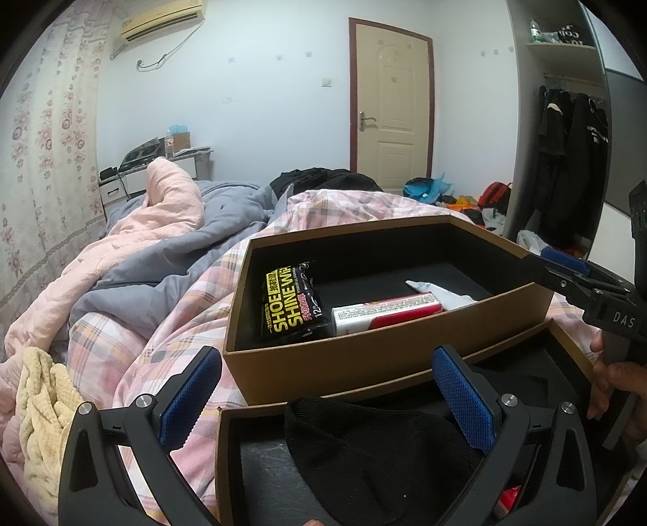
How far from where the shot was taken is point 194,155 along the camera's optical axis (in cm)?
124.6

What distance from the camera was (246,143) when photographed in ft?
5.179

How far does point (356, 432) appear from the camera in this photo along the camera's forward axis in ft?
0.401

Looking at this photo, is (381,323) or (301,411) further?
(381,323)

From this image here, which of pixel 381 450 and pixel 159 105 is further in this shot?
pixel 159 105

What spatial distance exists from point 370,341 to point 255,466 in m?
0.101

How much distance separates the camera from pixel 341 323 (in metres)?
0.180

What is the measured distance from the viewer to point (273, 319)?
230 millimetres

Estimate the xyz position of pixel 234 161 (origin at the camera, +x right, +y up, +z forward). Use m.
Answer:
(-0.681, 0.827, 1.624)

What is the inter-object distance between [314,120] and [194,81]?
99.1cm

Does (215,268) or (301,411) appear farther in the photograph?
(215,268)

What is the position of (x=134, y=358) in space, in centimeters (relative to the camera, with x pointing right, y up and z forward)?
(-21.4, -9.5, 20.4)

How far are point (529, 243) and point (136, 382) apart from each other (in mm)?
1306

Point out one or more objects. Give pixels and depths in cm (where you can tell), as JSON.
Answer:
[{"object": "black knit hat", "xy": [375, 452], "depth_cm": 11.2}, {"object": "pale grey sock", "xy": [438, 293]}, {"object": "cream knit cloth", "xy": [44, 409]}]

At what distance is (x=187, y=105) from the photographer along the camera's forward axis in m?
1.291

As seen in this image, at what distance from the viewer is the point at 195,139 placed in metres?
1.448

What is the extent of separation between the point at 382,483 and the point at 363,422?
40mm

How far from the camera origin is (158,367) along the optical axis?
0.509ft
